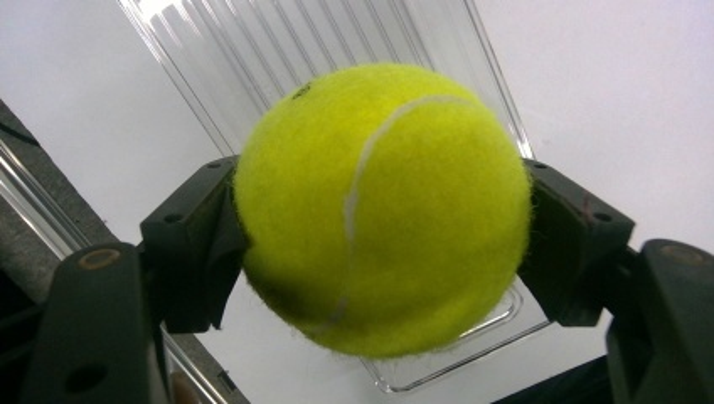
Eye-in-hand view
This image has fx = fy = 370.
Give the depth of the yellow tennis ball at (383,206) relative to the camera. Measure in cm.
Estimated at 7.0 centimetres.
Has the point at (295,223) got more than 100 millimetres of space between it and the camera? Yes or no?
No.
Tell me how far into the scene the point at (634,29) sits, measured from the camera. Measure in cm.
Close to 19.1 centimetres.
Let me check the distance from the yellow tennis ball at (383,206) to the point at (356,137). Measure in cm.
approx 1.4 centimetres
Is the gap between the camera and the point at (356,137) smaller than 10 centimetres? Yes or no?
Yes.
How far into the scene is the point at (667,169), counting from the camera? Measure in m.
Estimated at 0.216 metres.
